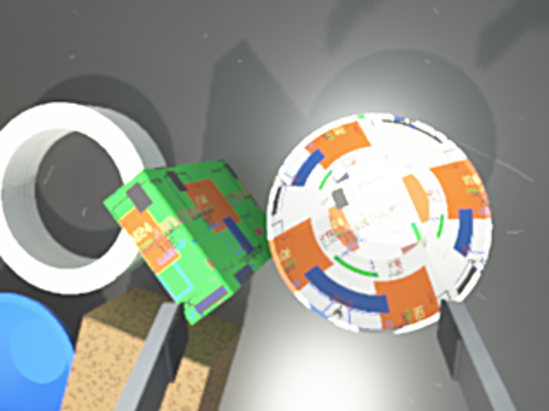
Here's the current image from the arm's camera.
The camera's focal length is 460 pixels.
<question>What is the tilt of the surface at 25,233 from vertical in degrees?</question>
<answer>0 deg</answer>
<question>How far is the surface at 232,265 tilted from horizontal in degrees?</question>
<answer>90 deg</answer>
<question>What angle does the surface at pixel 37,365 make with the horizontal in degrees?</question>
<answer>0 deg</answer>
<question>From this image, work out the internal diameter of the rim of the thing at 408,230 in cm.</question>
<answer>8.8 centimetres</answer>
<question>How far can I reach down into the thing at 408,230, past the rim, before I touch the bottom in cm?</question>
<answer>4.0 centimetres</answer>
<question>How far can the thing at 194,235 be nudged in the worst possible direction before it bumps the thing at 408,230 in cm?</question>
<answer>0.6 centimetres</answer>
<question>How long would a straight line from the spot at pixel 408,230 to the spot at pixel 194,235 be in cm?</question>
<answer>10.9 centimetres</answer>
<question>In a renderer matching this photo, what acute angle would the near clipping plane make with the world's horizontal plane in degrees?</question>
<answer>17 deg</answer>
